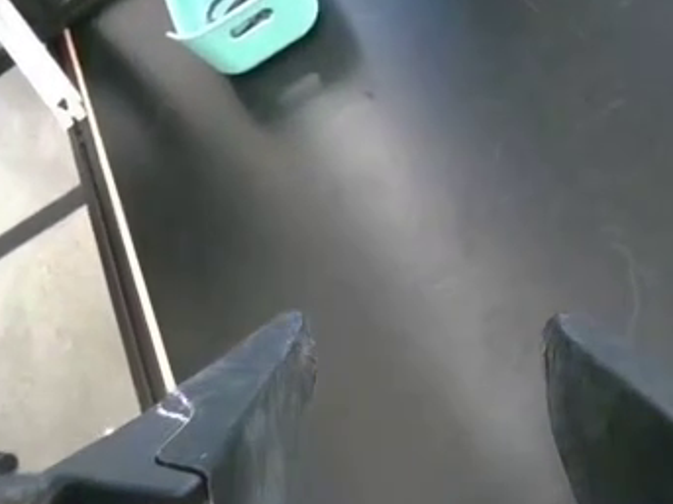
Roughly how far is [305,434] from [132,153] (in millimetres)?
253

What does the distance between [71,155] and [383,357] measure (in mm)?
310

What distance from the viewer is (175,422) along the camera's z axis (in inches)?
2.72

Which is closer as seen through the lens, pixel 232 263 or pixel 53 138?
pixel 232 263

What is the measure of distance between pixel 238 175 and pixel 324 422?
17.7 centimetres

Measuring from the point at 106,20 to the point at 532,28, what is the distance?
1.190ft

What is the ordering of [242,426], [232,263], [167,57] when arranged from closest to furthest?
[242,426] → [232,263] → [167,57]

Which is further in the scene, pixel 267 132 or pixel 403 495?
pixel 267 132

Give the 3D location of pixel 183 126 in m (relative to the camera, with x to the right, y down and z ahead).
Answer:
(-0.110, -0.091, 0.471)

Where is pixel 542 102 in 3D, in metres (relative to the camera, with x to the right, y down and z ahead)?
(0.119, -0.086, 0.361)

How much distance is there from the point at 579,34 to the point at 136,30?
13.90 inches

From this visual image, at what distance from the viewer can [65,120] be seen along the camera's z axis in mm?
518

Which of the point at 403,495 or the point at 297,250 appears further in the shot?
the point at 297,250

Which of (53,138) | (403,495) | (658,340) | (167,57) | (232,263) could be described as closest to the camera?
(658,340)

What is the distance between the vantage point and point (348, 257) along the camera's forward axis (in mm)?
378

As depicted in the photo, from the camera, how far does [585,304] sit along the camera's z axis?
12.35 inches

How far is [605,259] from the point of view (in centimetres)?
31.7

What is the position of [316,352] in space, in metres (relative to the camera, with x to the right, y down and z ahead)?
(-0.010, 0.056, 0.365)

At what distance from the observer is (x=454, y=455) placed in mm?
315

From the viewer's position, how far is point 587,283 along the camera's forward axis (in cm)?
31.7

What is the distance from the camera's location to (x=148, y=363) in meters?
0.41

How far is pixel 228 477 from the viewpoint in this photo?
6.6 cm

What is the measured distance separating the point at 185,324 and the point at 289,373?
0.33m
